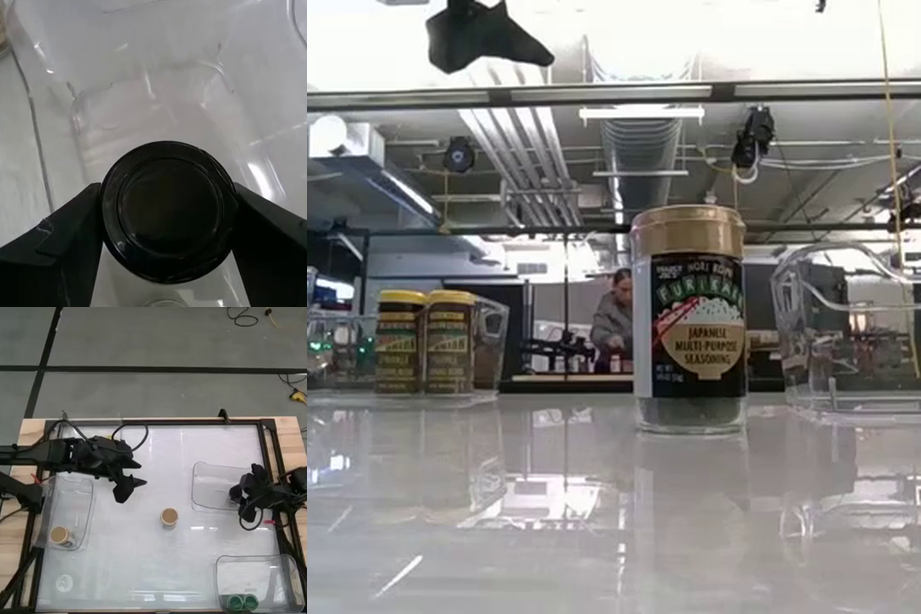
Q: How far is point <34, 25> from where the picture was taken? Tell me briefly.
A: The estimated depth of point <34, 25> from the camera is 0.279 m.
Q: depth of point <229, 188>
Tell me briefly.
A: Point <229, 188> lies at roughly 0.093 m from the camera.
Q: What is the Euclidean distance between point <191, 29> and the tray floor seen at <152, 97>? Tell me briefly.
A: The straight-line distance between point <191, 29> and the tray floor seen at <152, 97> is 0.084 m.
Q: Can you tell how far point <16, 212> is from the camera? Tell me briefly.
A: In camera coordinates, point <16, 212> has a depth of 0.223 m.
